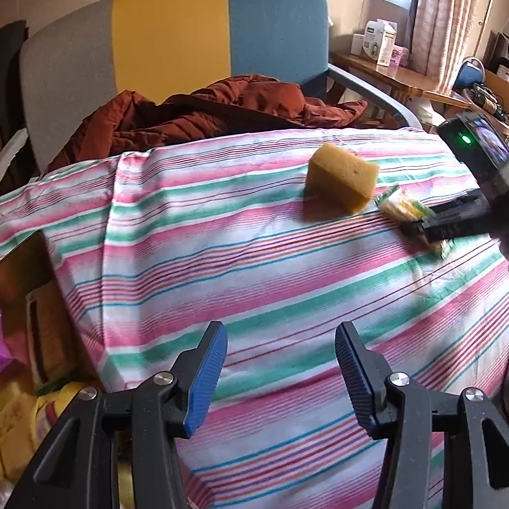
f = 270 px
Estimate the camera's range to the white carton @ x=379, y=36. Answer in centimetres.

~83.7 centimetres.

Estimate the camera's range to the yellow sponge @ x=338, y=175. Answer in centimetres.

~27.5 centimetres.

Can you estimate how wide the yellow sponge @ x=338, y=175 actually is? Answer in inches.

~3.0 inches.

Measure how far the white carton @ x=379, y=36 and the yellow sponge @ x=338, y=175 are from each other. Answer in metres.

~1.134 metres.

